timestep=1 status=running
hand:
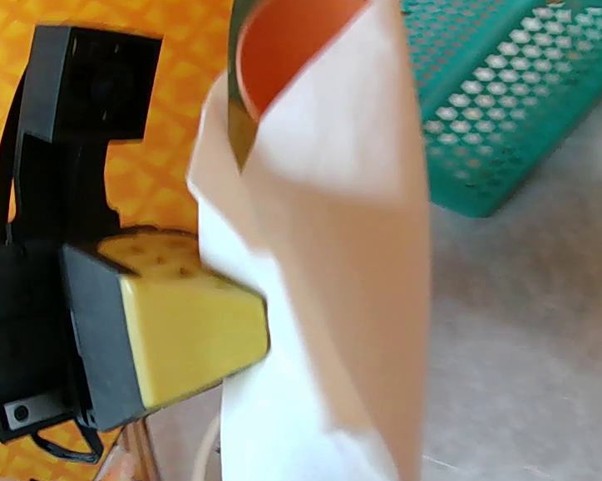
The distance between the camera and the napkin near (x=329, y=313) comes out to 4.9 in.
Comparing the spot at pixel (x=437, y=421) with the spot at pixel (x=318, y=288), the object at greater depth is the spot at pixel (x=437, y=421).
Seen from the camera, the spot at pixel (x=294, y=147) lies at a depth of 5.3 in.
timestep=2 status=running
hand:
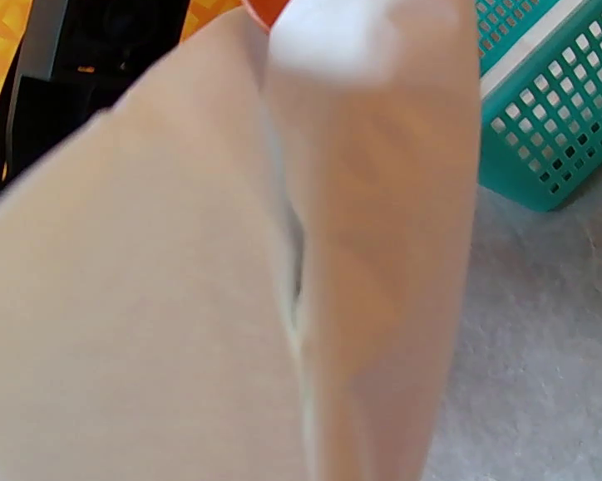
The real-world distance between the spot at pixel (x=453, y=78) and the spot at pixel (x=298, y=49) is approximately 1.0 in.
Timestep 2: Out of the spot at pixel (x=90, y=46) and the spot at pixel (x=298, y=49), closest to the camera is the spot at pixel (x=298, y=49).
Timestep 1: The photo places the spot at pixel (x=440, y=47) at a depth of 19.7 in.
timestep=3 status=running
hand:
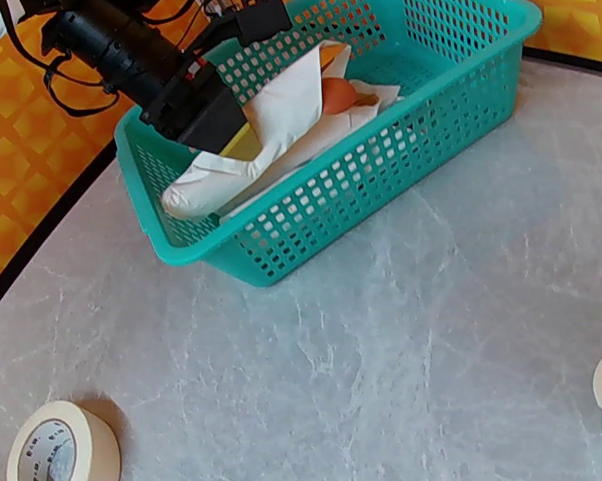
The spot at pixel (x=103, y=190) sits 26.9 in from the camera.
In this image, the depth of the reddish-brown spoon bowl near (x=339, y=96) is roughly 18.9 in.
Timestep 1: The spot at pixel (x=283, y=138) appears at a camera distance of 5.3 in.
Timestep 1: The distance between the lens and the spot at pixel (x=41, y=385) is 6.7 in.
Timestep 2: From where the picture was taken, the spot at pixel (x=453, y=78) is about 3.2 in away.
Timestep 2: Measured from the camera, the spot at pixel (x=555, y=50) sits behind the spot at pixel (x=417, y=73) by 5.8 in.
